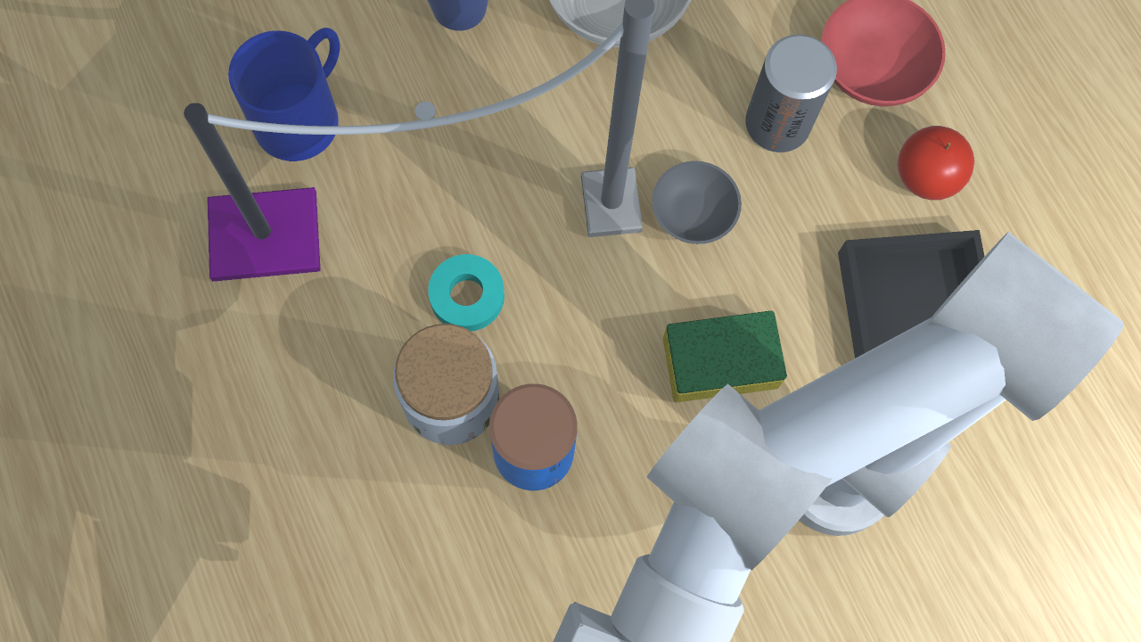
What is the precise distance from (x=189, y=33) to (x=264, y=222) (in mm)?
247

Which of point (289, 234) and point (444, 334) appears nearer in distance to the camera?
point (444, 334)

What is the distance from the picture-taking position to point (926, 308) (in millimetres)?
1215

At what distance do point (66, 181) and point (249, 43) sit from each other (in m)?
0.237

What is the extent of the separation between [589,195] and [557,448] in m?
0.286

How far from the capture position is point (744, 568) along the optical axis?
75.4cm

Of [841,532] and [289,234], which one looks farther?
[289,234]

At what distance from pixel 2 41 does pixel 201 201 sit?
27.4cm

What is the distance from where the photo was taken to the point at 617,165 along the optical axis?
1.127 meters

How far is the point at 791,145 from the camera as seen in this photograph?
124.6cm

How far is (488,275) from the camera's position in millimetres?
1197

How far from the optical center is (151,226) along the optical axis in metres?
1.224

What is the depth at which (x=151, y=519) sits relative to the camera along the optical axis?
44.90 inches

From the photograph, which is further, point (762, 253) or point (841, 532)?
point (762, 253)

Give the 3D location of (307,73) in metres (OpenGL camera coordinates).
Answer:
(-0.256, 0.241, -1.239)

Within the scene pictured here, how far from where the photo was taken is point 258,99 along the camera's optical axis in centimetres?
125.2

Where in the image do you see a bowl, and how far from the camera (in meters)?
(884, 50), 1.295 meters

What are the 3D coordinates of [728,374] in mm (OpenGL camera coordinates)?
(143, -49, -1152)
